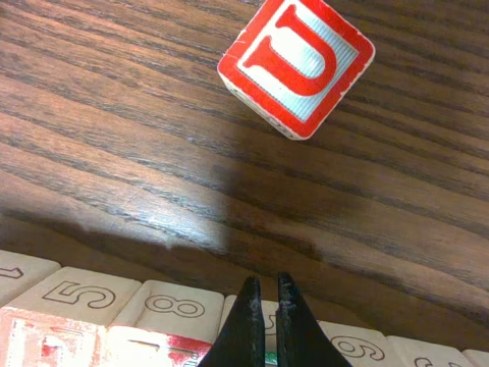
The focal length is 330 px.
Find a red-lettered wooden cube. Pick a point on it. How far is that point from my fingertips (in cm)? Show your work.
Where the fingertips would meet: at (258, 303), depth ~ 9.5 cm
Red-lettered wooden cube: at (295, 60), depth ~ 8.3 cm
Forward = object depth - fingertip depth = 8.3 - 9.5 = -1.2 cm
Right of the fingertips ~ 0.9 cm
Down from the fingertips ~ -6.5 cm
Total distance = sqrt(forward**2 + right**2 + down**2) = sqrt((-1.2)**2 + 0.9**2 + (-6.5)**2) = 6.7 cm
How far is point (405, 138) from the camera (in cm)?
11.5
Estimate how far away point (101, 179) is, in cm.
11.7
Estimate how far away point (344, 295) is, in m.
0.12
